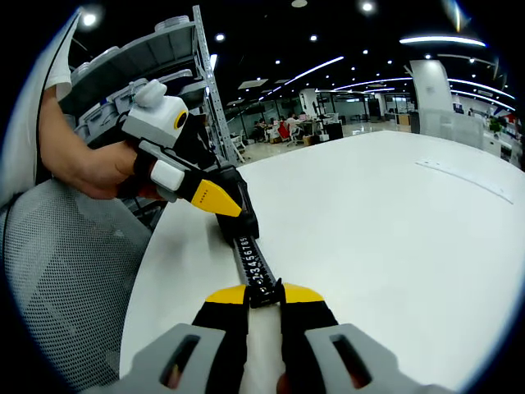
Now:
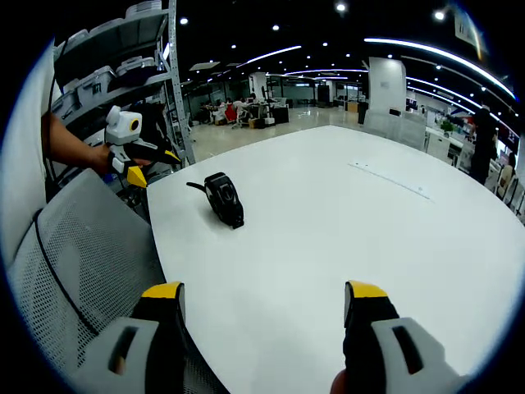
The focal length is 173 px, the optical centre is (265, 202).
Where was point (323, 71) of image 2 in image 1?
[370, 83]
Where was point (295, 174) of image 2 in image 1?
[348, 175]
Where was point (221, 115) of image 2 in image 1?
[276, 133]
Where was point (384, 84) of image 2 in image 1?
[429, 89]
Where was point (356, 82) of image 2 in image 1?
[403, 92]
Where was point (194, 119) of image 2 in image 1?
[249, 138]
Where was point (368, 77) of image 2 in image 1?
[414, 84]
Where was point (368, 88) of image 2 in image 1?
[416, 95]
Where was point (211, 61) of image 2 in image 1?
[258, 78]
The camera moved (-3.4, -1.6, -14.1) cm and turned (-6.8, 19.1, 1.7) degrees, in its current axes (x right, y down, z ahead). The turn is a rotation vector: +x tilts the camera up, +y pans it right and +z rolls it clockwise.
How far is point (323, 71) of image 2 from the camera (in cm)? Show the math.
Match in image 1: (370, 83)
Lens distortion: too large to triangulate
Estimated depth ≈ 494.0 cm
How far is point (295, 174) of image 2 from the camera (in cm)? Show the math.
Match in image 1: (348, 175)
Lens distortion: too large to triangulate
Estimated depth ≈ 47.8 cm
